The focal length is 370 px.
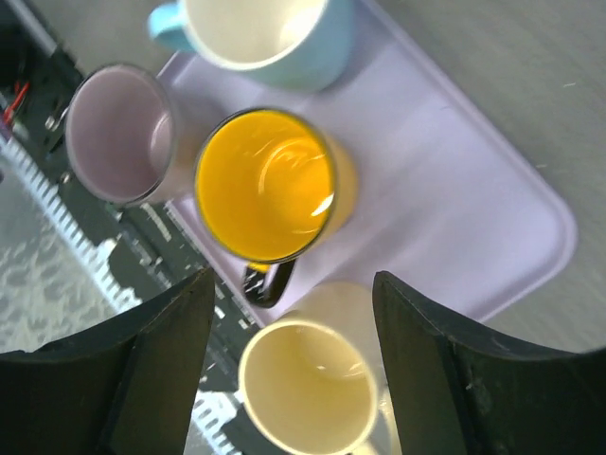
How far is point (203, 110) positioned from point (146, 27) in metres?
0.124

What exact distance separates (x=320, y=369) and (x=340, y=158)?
149mm

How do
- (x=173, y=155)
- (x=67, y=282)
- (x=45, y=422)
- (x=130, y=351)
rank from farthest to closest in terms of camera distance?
(x=67, y=282) → (x=173, y=155) → (x=130, y=351) → (x=45, y=422)

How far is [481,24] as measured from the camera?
0.240 meters

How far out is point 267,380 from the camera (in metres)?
0.231

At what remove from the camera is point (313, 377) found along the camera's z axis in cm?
26.1

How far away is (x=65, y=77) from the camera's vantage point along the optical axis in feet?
1.160

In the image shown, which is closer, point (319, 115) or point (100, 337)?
point (100, 337)

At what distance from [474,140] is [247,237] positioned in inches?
6.45

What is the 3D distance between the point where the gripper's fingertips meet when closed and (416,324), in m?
0.064

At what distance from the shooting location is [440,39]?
0.249m

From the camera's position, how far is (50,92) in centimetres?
36.1

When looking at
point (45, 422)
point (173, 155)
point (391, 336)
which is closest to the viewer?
point (45, 422)

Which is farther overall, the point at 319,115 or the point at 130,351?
the point at 319,115

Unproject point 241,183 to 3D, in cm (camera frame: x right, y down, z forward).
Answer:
(-3.9, -3.4, 26.0)

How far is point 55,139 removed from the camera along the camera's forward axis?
0.367 metres

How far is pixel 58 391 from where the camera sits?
5.4 centimetres

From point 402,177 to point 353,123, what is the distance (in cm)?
5.3

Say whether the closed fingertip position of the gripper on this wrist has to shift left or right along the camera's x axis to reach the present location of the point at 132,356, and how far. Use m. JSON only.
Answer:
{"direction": "left", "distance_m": 0.032}

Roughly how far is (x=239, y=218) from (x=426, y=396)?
18.0 centimetres

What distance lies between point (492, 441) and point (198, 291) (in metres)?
0.094

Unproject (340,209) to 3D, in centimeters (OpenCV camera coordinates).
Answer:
(2.5, -1.3, 22.0)

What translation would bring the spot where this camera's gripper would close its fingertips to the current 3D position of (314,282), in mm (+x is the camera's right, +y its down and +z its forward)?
(16, 23, 147)

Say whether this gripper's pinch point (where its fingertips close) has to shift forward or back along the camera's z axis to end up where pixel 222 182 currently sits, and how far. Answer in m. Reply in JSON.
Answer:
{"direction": "forward", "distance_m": 0.091}

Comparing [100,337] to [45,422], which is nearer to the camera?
[45,422]

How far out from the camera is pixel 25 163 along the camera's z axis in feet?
1.266

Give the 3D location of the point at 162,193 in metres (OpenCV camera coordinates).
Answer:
(-0.089, -0.025, 0.243)
